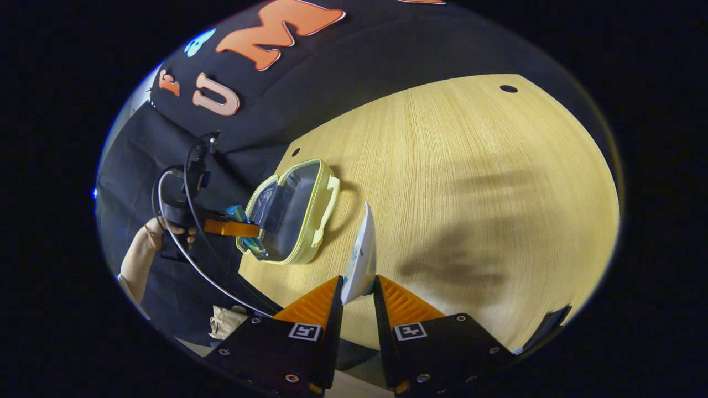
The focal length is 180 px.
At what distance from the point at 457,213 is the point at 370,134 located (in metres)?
0.351

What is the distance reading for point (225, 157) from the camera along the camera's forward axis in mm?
805

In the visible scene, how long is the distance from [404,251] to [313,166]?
338 mm

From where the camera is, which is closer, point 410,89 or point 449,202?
point 449,202

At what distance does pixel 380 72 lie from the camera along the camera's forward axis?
40.2 cm

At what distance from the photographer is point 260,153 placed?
2.864 feet

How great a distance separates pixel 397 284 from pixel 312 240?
25.6 cm

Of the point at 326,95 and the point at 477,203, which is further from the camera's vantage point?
the point at 326,95

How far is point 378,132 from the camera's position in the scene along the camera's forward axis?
1.478ft

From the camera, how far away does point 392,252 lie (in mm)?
281

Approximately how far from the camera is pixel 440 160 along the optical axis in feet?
0.984

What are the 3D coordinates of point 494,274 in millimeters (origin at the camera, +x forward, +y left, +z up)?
(164, -186, -107)

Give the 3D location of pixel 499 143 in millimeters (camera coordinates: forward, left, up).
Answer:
(227, -264, 125)

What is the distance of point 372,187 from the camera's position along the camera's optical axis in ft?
1.236

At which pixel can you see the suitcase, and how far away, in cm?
(324, 208), 37.9 cm

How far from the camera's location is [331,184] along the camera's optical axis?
388mm

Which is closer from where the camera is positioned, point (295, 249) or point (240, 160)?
point (295, 249)

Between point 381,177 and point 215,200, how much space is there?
90.6 centimetres
